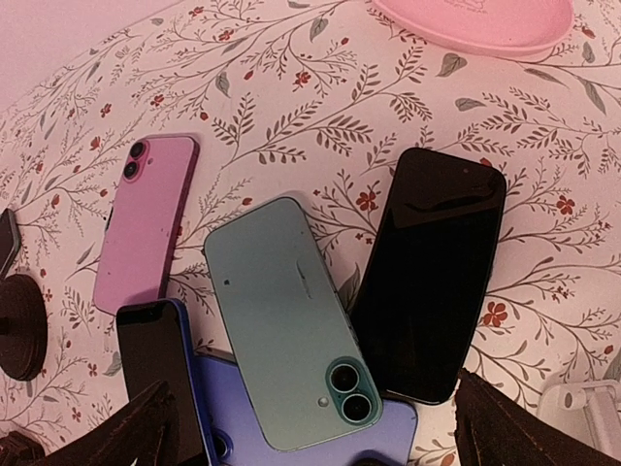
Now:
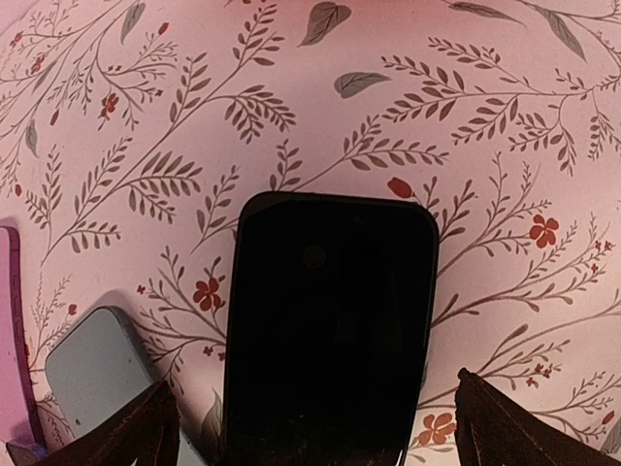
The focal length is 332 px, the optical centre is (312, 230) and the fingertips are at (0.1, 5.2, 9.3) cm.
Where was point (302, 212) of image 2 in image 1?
[435, 162]
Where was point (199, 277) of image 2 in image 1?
[362, 190]
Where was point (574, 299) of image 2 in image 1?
[583, 251]
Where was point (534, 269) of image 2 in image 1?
[558, 225]
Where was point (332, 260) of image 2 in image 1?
[449, 190]
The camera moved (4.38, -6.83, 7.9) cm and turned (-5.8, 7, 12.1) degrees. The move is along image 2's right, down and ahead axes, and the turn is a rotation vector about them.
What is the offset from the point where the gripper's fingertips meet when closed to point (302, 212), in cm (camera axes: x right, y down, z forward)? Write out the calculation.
In image 1: (435, 162)
Lens distortion: too large to triangulate
Depth by eye ≈ 11.5 cm
Right of the camera = (x − centre x) × depth / focal length = (302 − 312) × 11.5 / 332 = -0.3 cm
Down from the camera = (y − centre y) × depth / focal length = (212 − 230) × 11.5 / 332 = -0.6 cm
From the fingertips = (right, down, depth) − fingertips = (-0.3, -0.6, 11.5) − (0.1, 5.2, 9.3) = (-0.4, -5.8, 2.2) cm
Between the fingers? no
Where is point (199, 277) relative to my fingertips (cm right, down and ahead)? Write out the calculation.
In image 1: (362, 190)
Lens distortion: small
With the camera's turn undone = (362, 190) rotated by (5.8, -7, -12.1) degrees = (309, 151)
Disparity in y = 151 − 277 = -126 px
Pixels from centre = 151 − 230 = -79 px
Depth = (focal length × move down − pixels from centre × move ahead) / disparity = (332 × (-6.83) − (-79) × 7.9) / (-126) = (-2267.56 − (-624.1)) / (-126) = -1643.46 / (-126) = 13.0 cm
Right of the camera ≈ -4.7 cm
Down from the camera ≈ 1.9 cm
From the fingertips = (right, down, depth) − fingertips = (-4.7, 1.9, 13.0) − (0.1, 5.2, 9.3) = (-4.8, -3.3, 3.7) cm
Between the fingers? no
